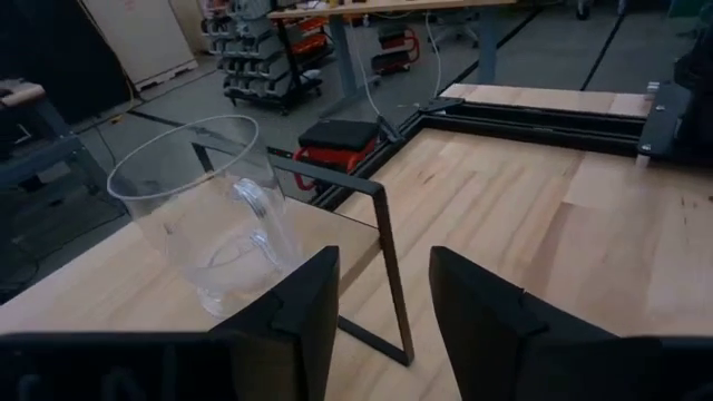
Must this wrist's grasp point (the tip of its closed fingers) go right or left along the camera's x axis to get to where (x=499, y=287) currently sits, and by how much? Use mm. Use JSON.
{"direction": "right", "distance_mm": 20}

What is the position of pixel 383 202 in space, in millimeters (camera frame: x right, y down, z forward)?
(14, -1, 201)

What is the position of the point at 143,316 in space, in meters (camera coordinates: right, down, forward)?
(-0.121, 0.063, 0.200)

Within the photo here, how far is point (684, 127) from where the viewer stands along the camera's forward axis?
409 mm

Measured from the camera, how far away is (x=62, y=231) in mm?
2323

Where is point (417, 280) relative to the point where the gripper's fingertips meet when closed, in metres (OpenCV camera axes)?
(0.049, 0.057, 0.256)

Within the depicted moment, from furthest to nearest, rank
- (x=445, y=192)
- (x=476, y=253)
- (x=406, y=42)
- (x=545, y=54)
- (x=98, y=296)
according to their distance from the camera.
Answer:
1. (x=406, y=42)
2. (x=545, y=54)
3. (x=445, y=192)
4. (x=476, y=253)
5. (x=98, y=296)

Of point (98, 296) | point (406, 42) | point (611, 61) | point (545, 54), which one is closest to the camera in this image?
point (98, 296)

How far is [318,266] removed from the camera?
89 mm

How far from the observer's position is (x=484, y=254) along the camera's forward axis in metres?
0.38

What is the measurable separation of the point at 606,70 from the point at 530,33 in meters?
1.27

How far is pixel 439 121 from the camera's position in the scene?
0.60 m

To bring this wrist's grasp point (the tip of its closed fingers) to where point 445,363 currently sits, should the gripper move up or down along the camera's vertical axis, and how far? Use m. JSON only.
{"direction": "down", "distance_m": 0.110}

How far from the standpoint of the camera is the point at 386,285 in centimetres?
36.8

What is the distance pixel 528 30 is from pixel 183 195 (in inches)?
178.86

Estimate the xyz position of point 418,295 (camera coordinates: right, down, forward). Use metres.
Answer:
(0.058, 0.088, 0.350)

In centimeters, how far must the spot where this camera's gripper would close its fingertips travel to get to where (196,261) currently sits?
10.3

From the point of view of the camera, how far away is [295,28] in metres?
3.42

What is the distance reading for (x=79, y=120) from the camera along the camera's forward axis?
145.68 inches

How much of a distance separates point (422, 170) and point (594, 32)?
12.932ft

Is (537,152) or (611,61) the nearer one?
(537,152)

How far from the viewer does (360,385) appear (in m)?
0.29

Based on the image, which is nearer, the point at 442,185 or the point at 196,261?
the point at 196,261

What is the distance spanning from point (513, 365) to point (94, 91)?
190.44 inches

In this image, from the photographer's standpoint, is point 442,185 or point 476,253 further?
point 442,185

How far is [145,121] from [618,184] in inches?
172.76

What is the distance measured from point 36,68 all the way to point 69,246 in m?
2.31
